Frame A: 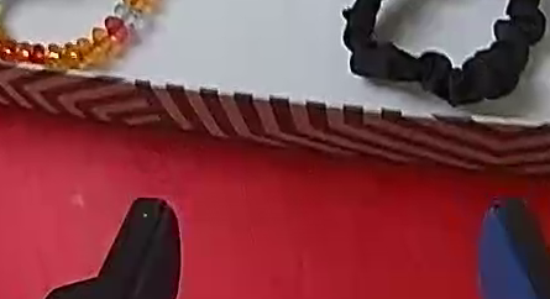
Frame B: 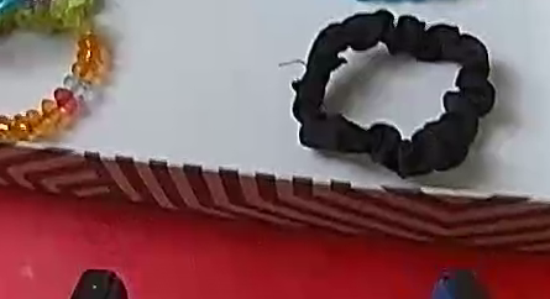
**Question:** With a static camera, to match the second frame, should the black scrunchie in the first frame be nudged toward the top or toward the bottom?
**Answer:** toward the bottom

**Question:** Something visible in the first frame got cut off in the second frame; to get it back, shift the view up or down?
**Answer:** down

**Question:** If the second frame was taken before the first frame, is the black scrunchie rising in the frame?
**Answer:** yes

